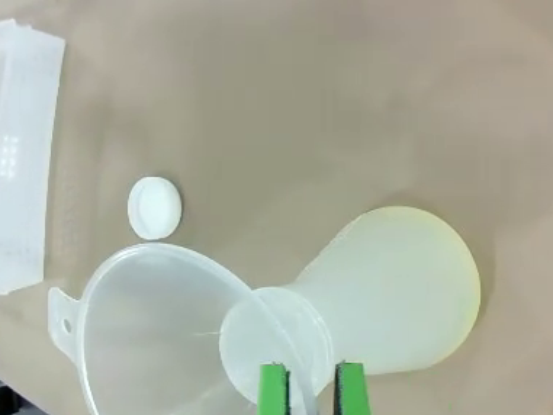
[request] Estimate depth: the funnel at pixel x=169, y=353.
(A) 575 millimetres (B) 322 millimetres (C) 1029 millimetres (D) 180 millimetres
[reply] (D) 180 millimetres
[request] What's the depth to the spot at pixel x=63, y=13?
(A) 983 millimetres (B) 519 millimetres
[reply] (B) 519 millimetres
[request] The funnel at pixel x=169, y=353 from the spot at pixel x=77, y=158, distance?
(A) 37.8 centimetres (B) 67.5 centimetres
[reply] (A) 37.8 centimetres
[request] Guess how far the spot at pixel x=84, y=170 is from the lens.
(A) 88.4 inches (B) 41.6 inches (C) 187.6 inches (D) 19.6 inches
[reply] (D) 19.6 inches
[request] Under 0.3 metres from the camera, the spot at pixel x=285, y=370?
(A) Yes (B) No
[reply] (A) Yes
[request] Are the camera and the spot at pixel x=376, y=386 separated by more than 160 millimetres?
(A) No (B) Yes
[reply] (B) Yes
